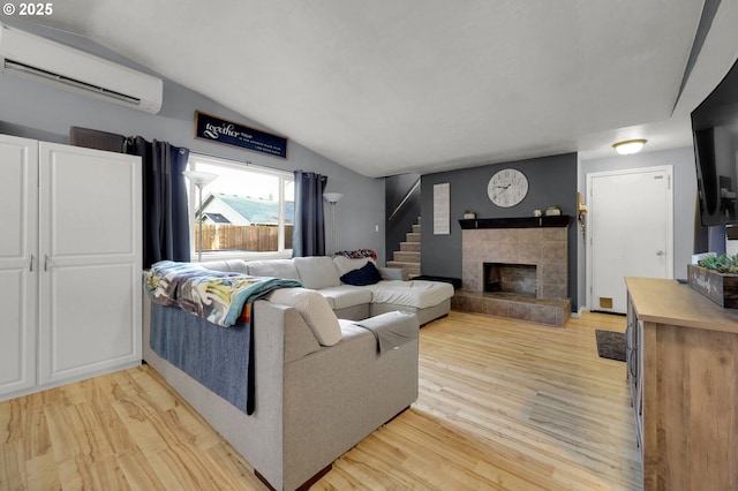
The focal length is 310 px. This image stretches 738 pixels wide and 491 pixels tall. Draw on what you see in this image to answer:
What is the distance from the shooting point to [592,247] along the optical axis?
462 centimetres

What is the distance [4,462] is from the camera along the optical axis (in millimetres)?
1501

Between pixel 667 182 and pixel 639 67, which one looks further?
pixel 667 182

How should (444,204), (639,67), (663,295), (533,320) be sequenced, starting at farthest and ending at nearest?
1. (444,204)
2. (533,320)
3. (639,67)
4. (663,295)

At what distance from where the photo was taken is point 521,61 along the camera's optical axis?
2453 mm

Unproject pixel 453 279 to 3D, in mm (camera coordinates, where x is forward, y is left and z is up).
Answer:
(4930, -1345, -540)

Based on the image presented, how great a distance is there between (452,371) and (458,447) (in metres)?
0.95

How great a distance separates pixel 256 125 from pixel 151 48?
1.32 meters

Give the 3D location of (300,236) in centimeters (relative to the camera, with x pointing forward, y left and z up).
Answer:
(439, 97, 12)

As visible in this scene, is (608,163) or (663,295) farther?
(608,163)

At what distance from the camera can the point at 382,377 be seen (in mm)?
1739

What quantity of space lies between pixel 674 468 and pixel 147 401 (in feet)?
9.10

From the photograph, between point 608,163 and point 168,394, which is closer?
point 168,394

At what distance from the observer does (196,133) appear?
3434 millimetres

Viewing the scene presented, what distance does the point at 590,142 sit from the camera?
3756 millimetres

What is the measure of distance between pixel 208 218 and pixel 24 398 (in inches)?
83.1

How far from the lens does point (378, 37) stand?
237 centimetres

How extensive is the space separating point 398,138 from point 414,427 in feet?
10.7

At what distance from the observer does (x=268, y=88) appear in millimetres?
3189

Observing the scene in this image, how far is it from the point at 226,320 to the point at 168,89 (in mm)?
3043

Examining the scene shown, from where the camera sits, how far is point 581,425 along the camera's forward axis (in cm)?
182

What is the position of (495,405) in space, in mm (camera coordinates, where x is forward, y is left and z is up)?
(2035, -827, -1046)

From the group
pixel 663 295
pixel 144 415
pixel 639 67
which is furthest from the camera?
pixel 639 67
